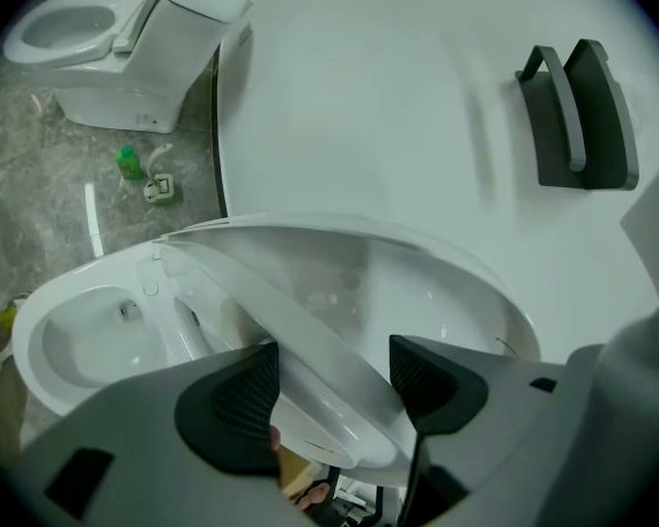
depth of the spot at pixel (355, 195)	300 mm.
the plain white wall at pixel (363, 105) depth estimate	233 mm.
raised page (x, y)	Not in the image.
